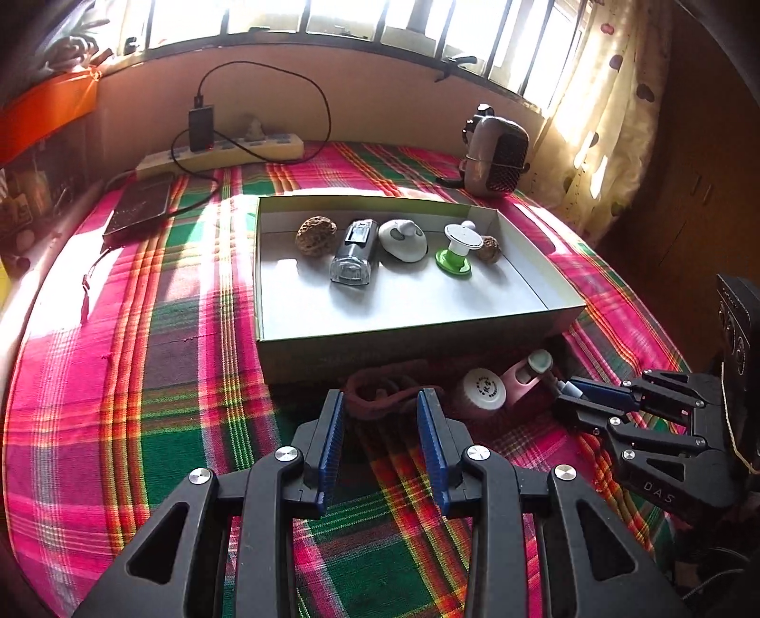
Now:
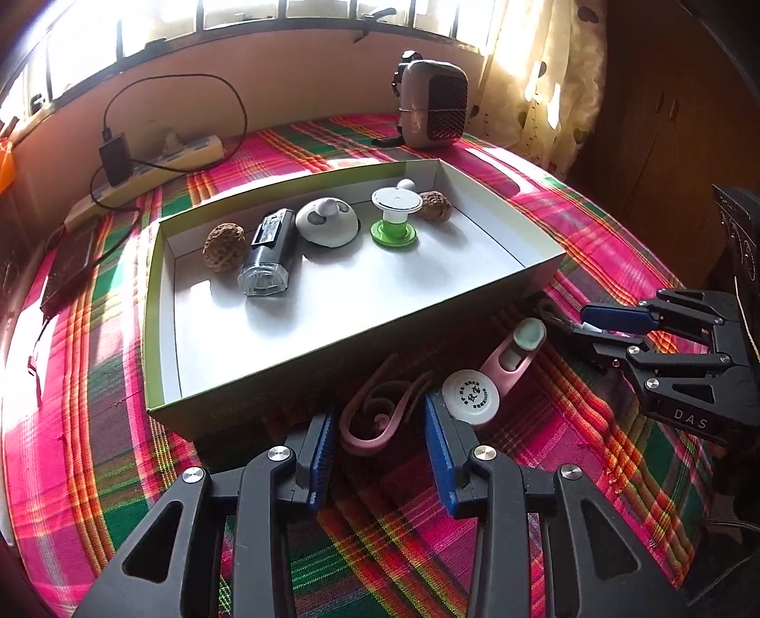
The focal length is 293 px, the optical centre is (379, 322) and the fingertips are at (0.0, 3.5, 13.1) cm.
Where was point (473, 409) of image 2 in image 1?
[486, 397]
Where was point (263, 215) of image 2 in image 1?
[351, 219]
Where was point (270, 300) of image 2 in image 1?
[351, 289]
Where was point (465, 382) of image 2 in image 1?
[481, 376]
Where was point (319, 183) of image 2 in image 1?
[398, 206]
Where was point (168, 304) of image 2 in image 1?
[259, 267]
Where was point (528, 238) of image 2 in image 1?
[557, 289]
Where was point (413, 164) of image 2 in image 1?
[476, 209]
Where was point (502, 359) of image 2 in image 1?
[517, 374]
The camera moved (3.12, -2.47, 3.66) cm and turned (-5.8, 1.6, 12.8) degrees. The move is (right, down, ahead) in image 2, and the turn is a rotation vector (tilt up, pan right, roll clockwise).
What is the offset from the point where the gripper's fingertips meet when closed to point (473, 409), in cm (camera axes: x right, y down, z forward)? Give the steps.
Match in image 1: (486, 397)
Lens distortion: small
Without the rotation = (486, 397) rotated by (5.8, -1.6, -12.8) degrees = (486, 342)
Shift in y = 342 - 409 = -67 px
Pixels from centre = 342 - 322 = 20 px
Depth = (focal length * move down - pixels from centre * move ahead) / shift = (293 * (-2.47) - 20 * 3.66) / (-67) = (-723.71 - 73.2) / (-67) = -796.91 / (-67) = 11.9 cm
Right of the camera ~ 4.1 cm
Down from the camera ~ 3.8 cm
From the fingertips = (right, down, depth) - fingertips = (4.1, 3.8, 11.9) - (0.0, 3.5, 13.1) = (4.1, 0.3, -1.2) cm
Between the fingers? maybe
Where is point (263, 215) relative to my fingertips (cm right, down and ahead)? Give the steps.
Match in image 1: (351, 219)
Lens distortion: too large to triangulate
Depth ~ 19.7 cm
Right of the camera ~ -8.7 cm
Down from the camera ~ -8.0 cm
From the fingertips = (right, down, depth) - fingertips = (-8.7, -8.0, 19.7) - (0.0, 3.5, 13.1) = (-8.7, -11.5, 6.6) cm
Between the fingers? no
